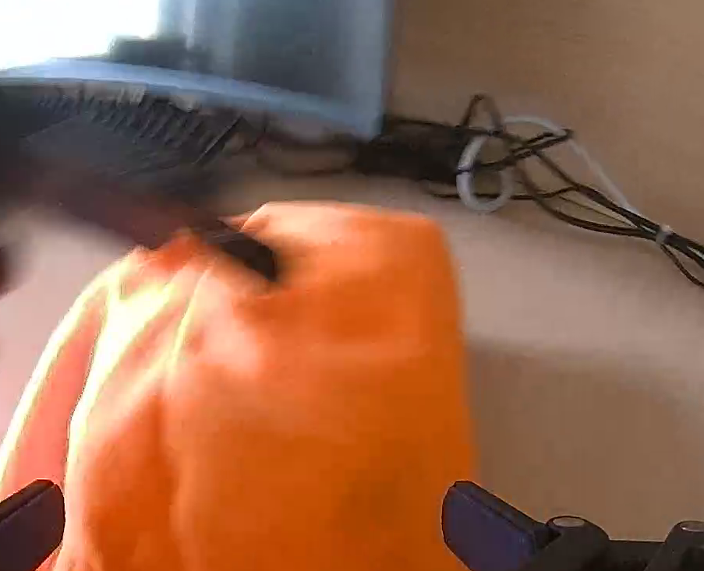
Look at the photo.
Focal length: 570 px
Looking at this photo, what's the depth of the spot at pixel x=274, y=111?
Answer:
34.3 cm
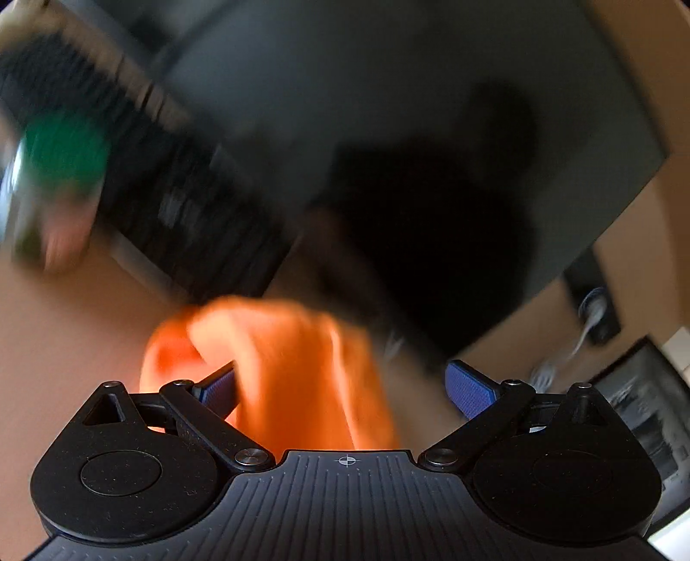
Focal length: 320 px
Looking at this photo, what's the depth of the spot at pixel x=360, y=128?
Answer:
23.6 cm
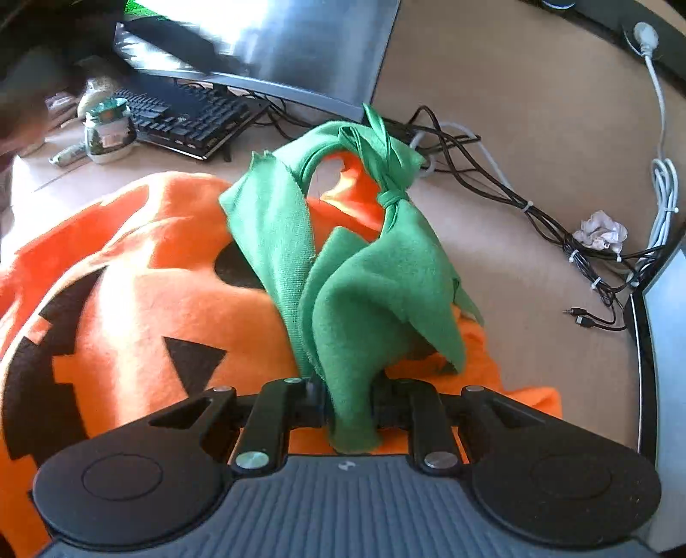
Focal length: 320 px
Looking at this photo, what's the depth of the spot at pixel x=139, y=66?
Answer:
36.3 cm
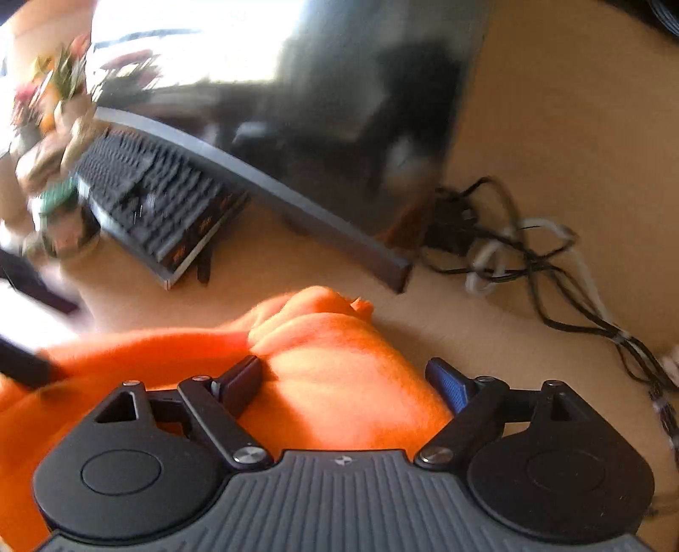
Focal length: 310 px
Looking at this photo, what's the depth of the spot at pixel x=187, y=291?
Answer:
22.3 cm
